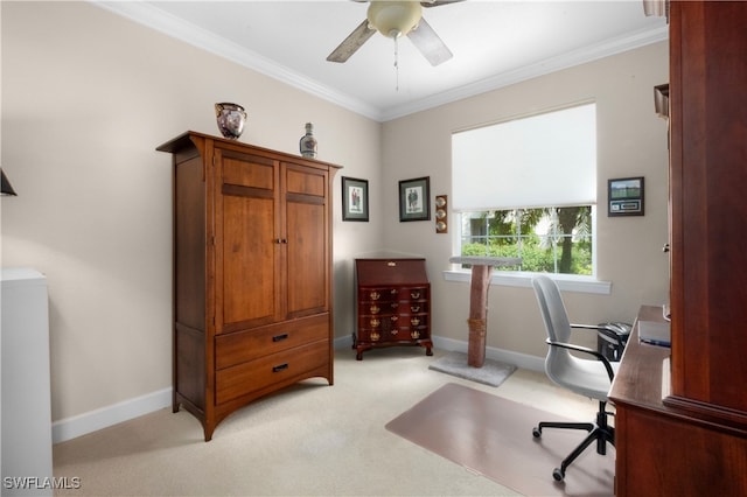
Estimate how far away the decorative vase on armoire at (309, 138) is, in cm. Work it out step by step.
Opposite edges: (308, 122), (308, 158)
True size ≈ 31.1 cm
Size in the image = 158 - 122 = 36 px
Focal length ≈ 340 px
Depth = focal length × true size / size in the image = 340 × 31.1 / 36 = 293.7 cm
